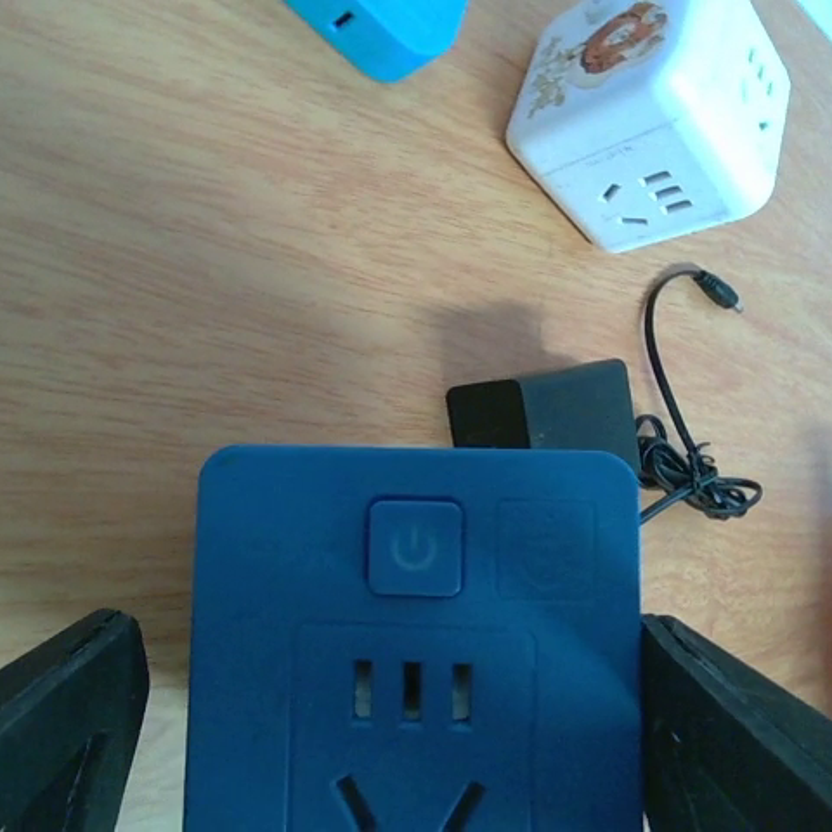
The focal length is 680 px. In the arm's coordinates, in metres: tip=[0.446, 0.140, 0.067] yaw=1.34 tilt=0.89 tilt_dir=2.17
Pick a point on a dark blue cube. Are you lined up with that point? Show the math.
Dark blue cube: at (411, 659)
Where the gripper would land if lowered straight down: (383, 651)
Offset right in the image ≈ -0.007 m, ignoring height (the point only appears right of the landing spot because of the viewpoint)
Offset up in the image ≈ 0.003 m
Image right, in the arm's axes = (cos(yaw), sin(yaw)) = (cos(1.34), sin(1.34)) = (0.229, 0.973)
Image up, in the arm's axes = (-sin(yaw), cos(yaw)) = (-0.973, 0.229)
Move = offset right * image right + offset up * image up = -0.007 * (0.229, 0.973) + 0.003 * (-0.973, 0.229) = (-0.005, -0.006) m
Target = tip + move = (0.446, 0.140) + (-0.005, -0.006) = (0.441, 0.134) m
Length of the move = sqrt((-0.005)^2 + (-0.006)^2) = 0.008 m
Lined up (within 0.02 m)? 0.008 < 0.02, so yes
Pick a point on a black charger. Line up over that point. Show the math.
Black charger: at (545, 411)
Where the gripper would land if lowered straight down: (383, 651)
Offset right in the image ≈ 0.072 m
Offset up in the image ≈ 0.046 m
Image right, in the arm's axes = (cos(yaw), sin(yaw)) = (cos(1.34), sin(1.34)) = (0.229, 0.973)
Image up, in the arm's axes = (-sin(yaw), cos(yaw)) = (-0.973, 0.229)
Move = offset right * image right + offset up * image up = 0.072 * (0.229, 0.973) + 0.046 * (-0.973, 0.229) = (-0.028, 0.081) m
Target = tip + move = (0.446, 0.140) + (-0.028, 0.081) = (0.418, 0.221) m
Length of the move = sqrt((-0.028)^2 + 0.081^2) = 0.086 m
Lined up to begin with (within 0.02 m)? 0.086 >= 0.02, so no
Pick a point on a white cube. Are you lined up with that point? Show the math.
White cube: at (654, 113)
Where the gripper would land if lowered straight down: (383, 651)
Offset right in the image ≈ 0.089 m
Offset up in the image ≈ 0.121 m
Image right, in the arm's axes = (cos(yaw), sin(yaw)) = (cos(1.34), sin(1.34)) = (0.229, 0.973)
Image up, in the arm's axes = (-sin(yaw), cos(yaw)) = (-0.973, 0.229)
Move = offset right * image right + offset up * image up = 0.089 * (0.229, 0.973) + 0.121 * (-0.973, 0.229) = (-0.097, 0.114) m
Target = tip + move = (0.446, 0.140) + (-0.097, 0.114) = (0.349, 0.254) m
Length of the move = sqrt((-0.097)^2 + 0.114^2) = 0.150 m
Lined up (within 0.02 m)? 0.150 >= 0.02, so no
